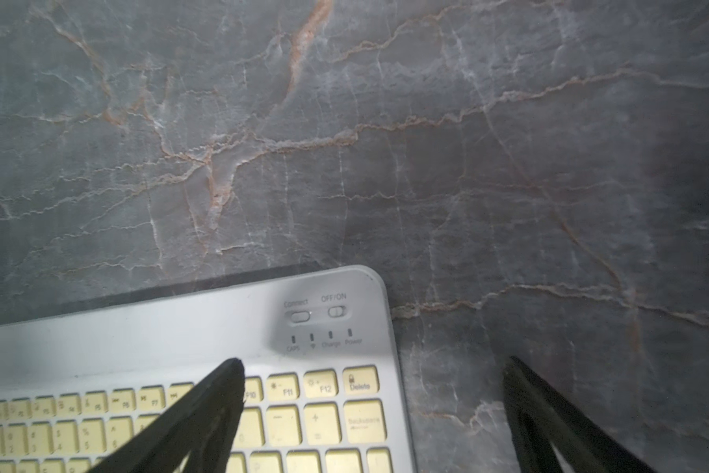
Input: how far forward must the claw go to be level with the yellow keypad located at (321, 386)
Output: 0.3 inches
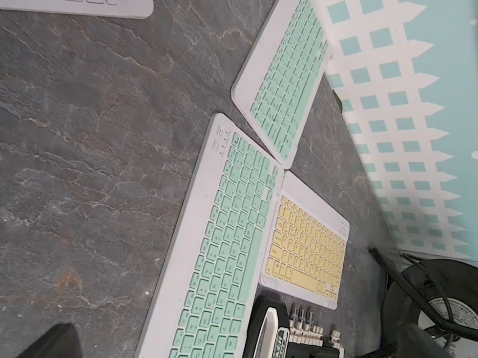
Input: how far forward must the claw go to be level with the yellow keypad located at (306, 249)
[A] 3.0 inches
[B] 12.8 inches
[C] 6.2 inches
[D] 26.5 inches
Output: B
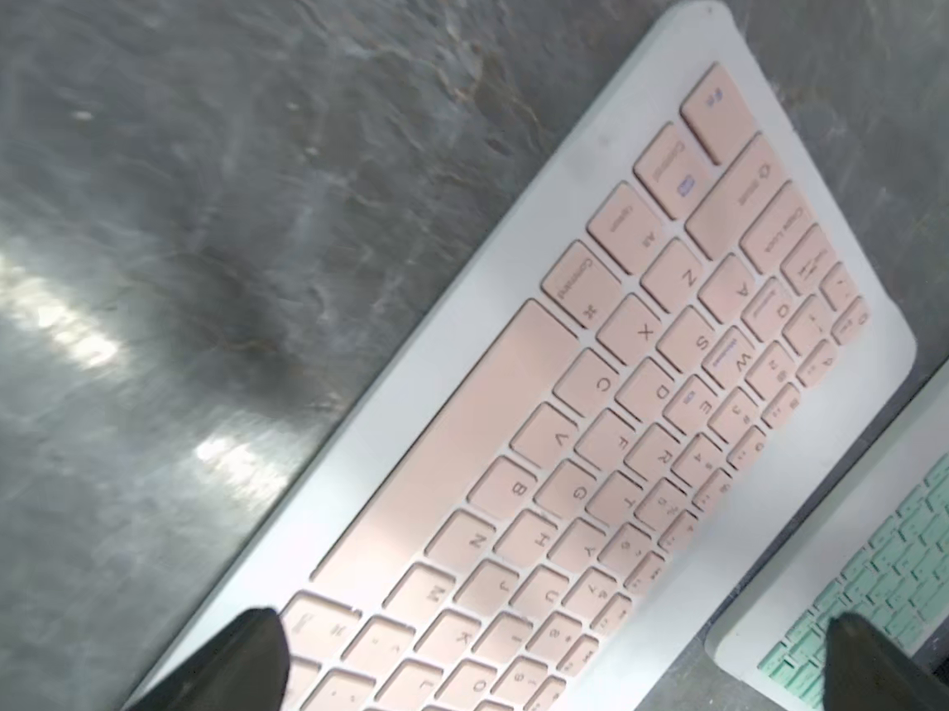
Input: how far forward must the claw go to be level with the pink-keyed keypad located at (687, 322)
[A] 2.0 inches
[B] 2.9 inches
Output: B
